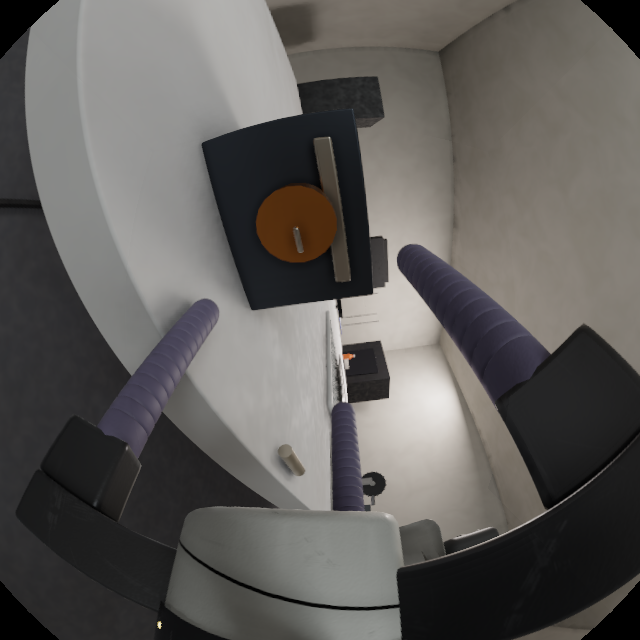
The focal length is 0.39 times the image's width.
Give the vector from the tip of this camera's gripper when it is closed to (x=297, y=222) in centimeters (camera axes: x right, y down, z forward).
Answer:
(-1.3, -6.8, 0.7)

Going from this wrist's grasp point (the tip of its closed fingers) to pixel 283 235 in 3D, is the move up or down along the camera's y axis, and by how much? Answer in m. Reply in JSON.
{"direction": "up", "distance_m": 0.061}

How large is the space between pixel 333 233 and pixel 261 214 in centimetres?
4.8

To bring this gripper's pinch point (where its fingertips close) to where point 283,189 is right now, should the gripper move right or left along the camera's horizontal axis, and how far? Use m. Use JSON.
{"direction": "left", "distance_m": 0.021}

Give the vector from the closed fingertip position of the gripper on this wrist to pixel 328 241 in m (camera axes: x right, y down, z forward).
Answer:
(0.006, -0.058, 0.015)

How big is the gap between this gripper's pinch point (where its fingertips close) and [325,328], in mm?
845

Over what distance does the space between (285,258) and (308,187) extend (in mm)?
50

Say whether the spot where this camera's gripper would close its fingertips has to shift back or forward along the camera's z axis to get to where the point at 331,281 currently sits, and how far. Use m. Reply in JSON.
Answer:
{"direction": "forward", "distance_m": 0.060}

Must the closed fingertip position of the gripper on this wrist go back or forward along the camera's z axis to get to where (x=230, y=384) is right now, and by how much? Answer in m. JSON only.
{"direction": "forward", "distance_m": 0.020}

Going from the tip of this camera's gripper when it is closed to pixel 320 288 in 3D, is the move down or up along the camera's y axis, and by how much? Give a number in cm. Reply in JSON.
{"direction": "up", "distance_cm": 3.3}

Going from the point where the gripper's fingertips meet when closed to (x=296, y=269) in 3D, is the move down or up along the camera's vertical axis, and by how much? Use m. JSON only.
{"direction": "up", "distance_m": 0.047}

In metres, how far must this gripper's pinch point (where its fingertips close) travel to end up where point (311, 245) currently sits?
0.06

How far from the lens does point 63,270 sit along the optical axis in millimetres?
469

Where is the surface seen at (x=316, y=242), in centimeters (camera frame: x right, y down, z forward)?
(-0.2, -5.0, 15.6)

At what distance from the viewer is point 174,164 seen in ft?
0.35

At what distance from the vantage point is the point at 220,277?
6.51 inches

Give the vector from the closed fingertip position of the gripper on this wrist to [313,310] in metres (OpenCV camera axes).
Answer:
(-0.017, -0.033, 0.533)

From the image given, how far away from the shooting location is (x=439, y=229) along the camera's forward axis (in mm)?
3331

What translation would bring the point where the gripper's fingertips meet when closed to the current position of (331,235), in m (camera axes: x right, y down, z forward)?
(0.008, -0.061, 0.012)

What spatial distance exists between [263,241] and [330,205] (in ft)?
0.16
